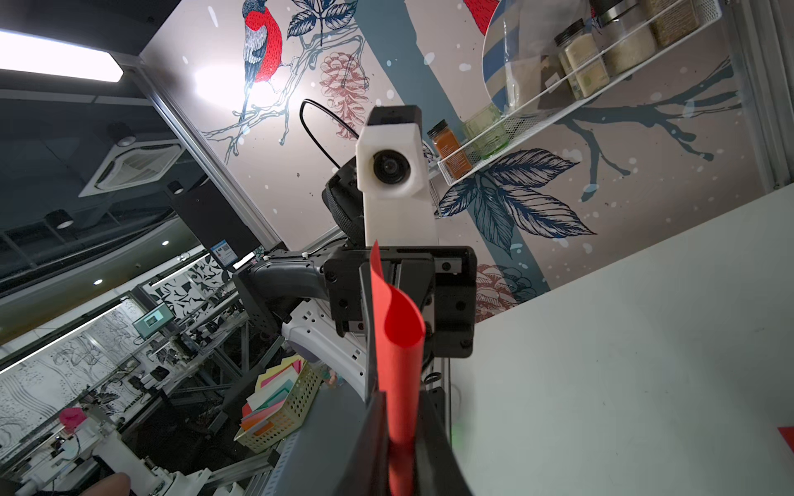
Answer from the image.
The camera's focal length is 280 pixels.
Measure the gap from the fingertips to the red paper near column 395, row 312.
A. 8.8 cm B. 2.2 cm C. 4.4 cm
C
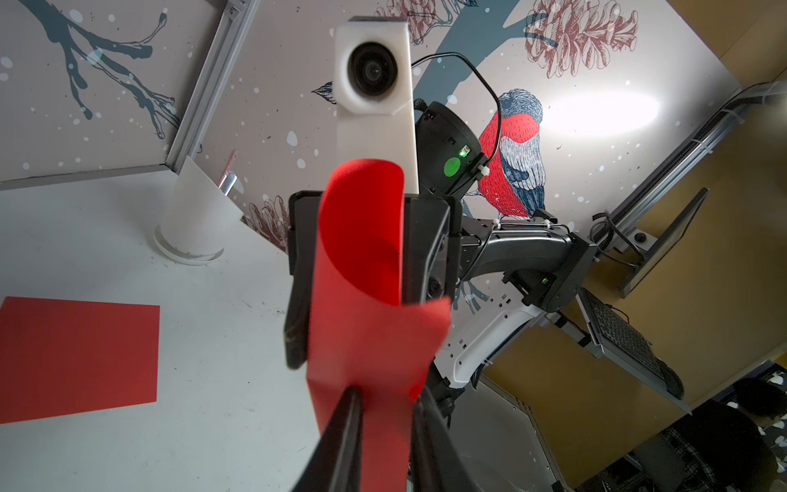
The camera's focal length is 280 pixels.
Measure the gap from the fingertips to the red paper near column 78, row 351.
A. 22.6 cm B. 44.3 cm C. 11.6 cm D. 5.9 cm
B
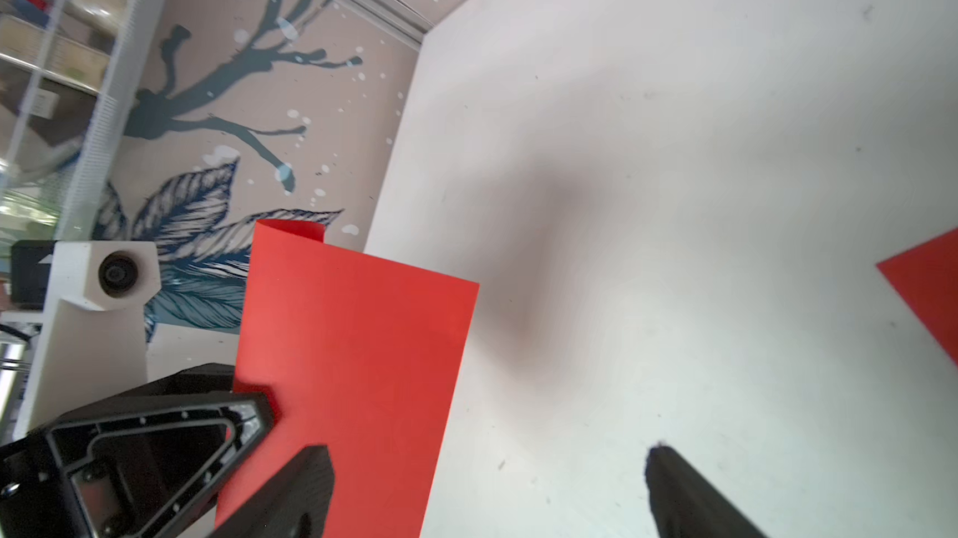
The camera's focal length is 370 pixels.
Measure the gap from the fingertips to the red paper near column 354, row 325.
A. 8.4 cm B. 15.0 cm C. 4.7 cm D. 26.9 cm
A
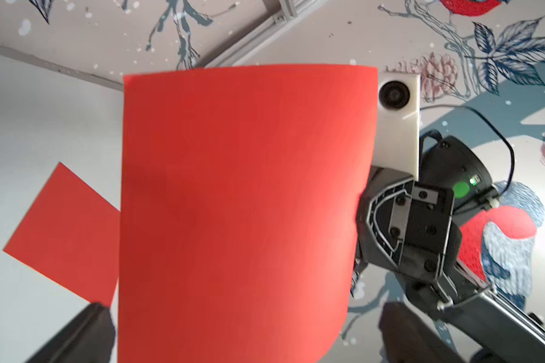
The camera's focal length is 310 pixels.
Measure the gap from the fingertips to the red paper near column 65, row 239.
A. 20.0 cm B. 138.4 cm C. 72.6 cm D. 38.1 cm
D
